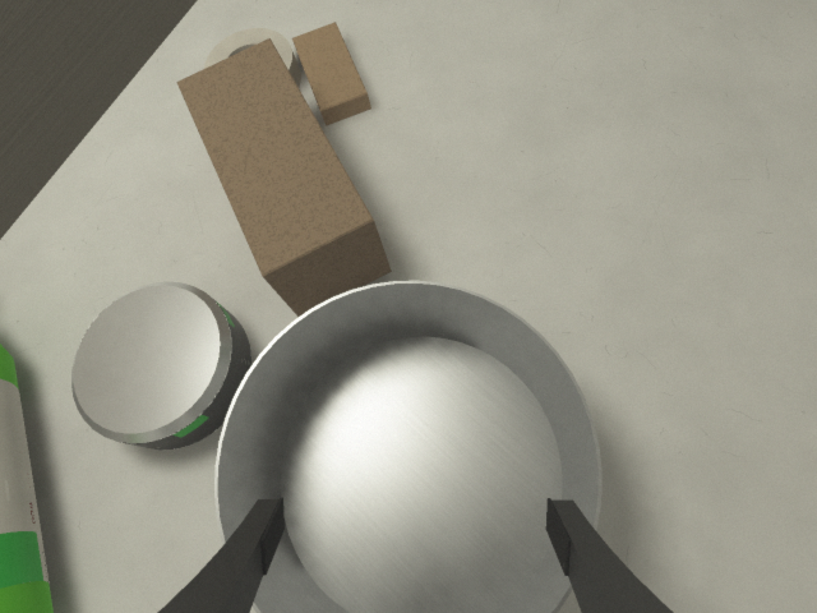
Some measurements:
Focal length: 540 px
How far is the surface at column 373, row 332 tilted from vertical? Roughly 5°
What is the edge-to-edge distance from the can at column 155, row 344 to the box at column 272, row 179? Roughly 30 millimetres
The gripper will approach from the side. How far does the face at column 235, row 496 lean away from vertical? Roughly 2°
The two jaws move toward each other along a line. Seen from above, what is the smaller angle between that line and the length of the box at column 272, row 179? Roughly 63°
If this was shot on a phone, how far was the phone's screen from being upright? Roughly 68°
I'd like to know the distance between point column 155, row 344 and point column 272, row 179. Roughly 102 millimetres
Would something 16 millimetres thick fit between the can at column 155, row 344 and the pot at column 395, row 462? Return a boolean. True
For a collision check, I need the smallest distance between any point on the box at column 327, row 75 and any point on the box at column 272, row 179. Roughly 9 millimetres
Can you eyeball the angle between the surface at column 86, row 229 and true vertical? Roughly 90°
